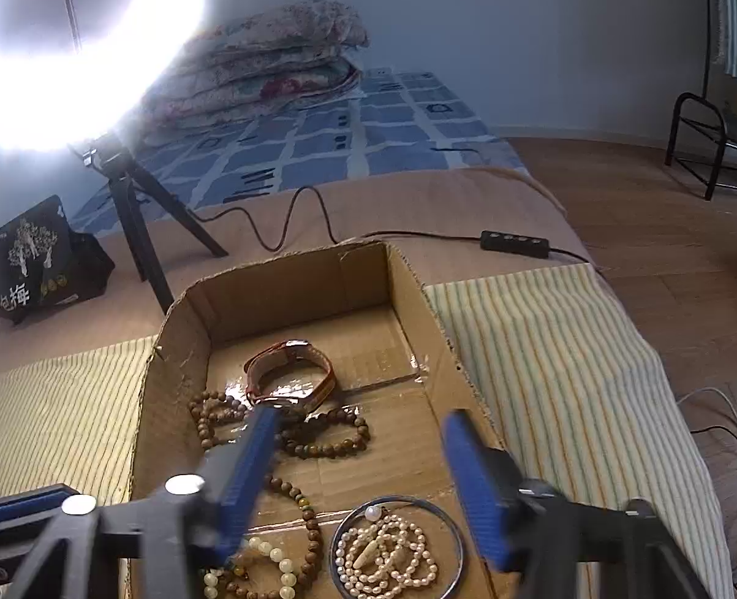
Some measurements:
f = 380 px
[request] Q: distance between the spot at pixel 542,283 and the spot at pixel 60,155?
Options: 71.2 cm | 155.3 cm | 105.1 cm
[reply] 105.1 cm
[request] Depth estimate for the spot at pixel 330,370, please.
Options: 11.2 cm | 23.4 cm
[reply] 23.4 cm
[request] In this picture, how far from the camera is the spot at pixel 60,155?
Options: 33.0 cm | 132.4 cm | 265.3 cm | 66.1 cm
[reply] 66.1 cm
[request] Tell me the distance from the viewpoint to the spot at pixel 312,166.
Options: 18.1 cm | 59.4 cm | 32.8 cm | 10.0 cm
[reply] 59.4 cm
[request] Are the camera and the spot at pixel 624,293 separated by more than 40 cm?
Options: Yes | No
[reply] Yes
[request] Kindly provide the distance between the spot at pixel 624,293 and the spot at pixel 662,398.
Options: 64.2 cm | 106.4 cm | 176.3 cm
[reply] 64.2 cm
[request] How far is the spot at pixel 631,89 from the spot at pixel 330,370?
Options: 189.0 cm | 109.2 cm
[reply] 189.0 cm
